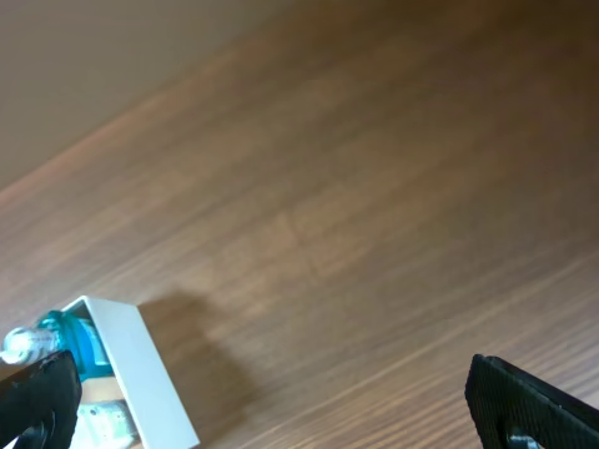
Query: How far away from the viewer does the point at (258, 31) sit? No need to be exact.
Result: 61 centimetres
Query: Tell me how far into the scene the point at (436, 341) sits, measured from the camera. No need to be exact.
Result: 44 centimetres
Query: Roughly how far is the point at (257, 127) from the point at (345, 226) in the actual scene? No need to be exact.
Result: 19 centimetres
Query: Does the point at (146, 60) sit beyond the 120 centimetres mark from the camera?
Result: No
